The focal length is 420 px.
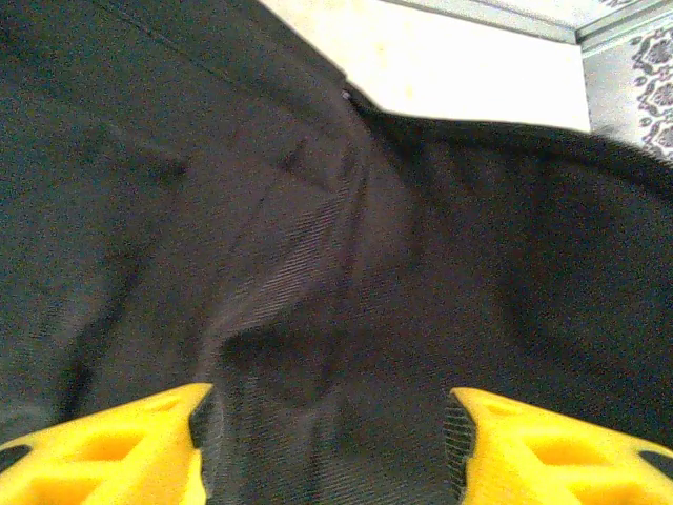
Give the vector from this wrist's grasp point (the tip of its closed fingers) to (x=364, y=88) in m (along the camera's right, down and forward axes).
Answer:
(0.030, -0.180, 0.267)

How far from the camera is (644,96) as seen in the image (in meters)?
0.601

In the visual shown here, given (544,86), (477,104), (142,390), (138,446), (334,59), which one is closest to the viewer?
(138,446)

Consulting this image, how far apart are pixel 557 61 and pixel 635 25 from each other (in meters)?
0.148

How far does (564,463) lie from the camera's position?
0.072 meters

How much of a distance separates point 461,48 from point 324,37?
0.592 feet

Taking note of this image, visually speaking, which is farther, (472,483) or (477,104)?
(477,104)

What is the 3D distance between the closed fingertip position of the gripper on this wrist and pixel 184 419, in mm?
33

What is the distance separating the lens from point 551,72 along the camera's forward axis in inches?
21.39

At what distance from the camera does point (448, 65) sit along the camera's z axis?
1.396 ft

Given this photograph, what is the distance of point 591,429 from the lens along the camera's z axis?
0.233 ft

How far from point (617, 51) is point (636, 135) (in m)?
0.130

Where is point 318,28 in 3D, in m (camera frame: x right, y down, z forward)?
(-0.009, -0.186, 0.336)

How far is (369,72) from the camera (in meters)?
0.366

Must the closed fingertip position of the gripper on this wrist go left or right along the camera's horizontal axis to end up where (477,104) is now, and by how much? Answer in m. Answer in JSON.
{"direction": "right", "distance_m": 0.162}

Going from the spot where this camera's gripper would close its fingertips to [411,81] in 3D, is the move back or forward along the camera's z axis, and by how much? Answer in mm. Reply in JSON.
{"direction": "forward", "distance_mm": 301}

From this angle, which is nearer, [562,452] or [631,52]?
[562,452]

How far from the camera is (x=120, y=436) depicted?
0.072m

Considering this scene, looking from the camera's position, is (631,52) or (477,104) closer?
(477,104)

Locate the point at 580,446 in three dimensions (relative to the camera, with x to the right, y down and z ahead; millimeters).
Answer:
(42, 32, 69)

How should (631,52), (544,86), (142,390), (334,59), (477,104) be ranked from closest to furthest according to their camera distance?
(142,390), (334,59), (477,104), (544,86), (631,52)

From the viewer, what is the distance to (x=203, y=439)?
85 millimetres

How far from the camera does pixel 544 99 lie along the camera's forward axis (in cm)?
52.8

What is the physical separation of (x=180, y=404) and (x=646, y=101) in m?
0.761

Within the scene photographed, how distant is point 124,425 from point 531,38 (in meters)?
0.616

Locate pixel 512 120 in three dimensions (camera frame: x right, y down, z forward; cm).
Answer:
(21.6, -15.9, 48.4)

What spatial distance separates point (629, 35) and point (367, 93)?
1.650ft
